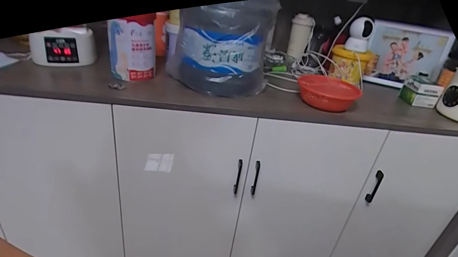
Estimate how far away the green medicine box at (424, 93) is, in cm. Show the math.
Endpoints: (403, 83), (436, 101)
Real size ≈ 12.8 cm
Size in pixels = √((436 - 403)² + (101 - 83)²) = 38 px
Focal length ≈ 280 px
Distance = focal length · real size / size in pixels = 280 · 12.8 / 38 = 94.3 cm
